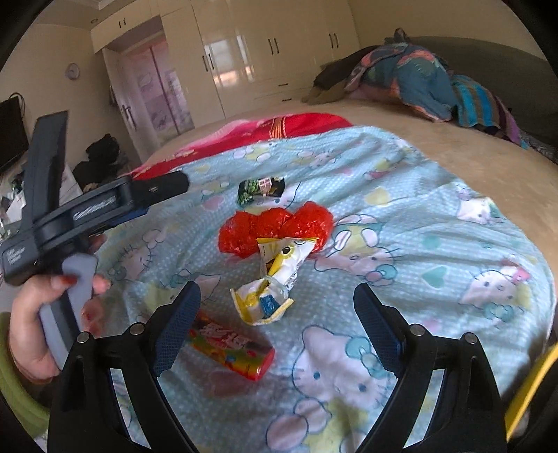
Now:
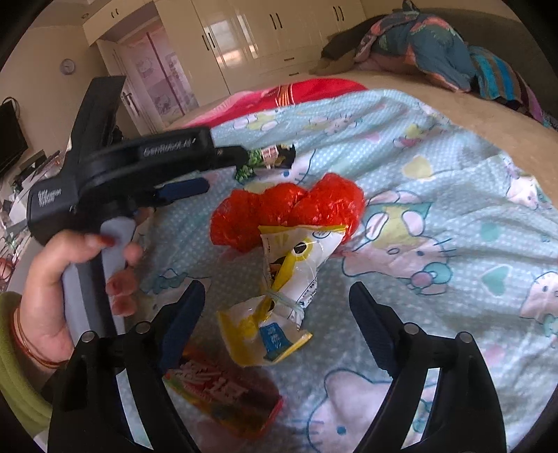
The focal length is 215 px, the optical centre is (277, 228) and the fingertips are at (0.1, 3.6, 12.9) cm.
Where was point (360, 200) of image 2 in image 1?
[329, 221]
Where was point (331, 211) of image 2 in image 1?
[308, 228]
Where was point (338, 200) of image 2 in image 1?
[314, 220]
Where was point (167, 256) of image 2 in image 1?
[182, 259]
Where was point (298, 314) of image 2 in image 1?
[284, 292]
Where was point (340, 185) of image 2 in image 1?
[315, 210]
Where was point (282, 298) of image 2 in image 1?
[274, 281]
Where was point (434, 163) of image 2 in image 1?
[392, 193]
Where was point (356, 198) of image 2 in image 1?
[326, 220]
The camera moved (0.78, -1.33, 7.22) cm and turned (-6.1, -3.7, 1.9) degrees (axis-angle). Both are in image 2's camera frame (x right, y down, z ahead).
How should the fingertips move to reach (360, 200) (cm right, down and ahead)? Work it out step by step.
Same point in image 1: (329, 221)
Lens distortion: too large to triangulate
Depth by eye ≈ 16.6 cm
Right of the camera ≈ 6.8 cm
Down from the camera ≈ -2.3 cm
From the fingertips = (right, down, depth) - fingertips = (6.8, -2.3, 16.6) - (0.1, 3.6, 12.9) = (6.7, -5.9, 3.7) cm
Would closing now pinch that exact spot? no
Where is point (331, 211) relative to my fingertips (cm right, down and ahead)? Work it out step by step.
Same point in image 1: (308, 228)
Lens distortion: small
With the camera's turn undone = (308, 228) rotated by (6.1, 3.7, -1.9) degrees = (322, 204)
Shift in x = 322 - 331 = -9 px, too small to triangulate
Depth by eye ≈ 16.1 cm
Right of the camera ≈ 4.2 cm
Down from the camera ≈ -1.3 cm
From the fingertips = (right, down, depth) - fingertips = (4.2, -1.3, 16.1) - (0.1, 3.6, 12.9) = (4.1, -4.9, 3.2) cm
Would closing now pinch that exact spot? no
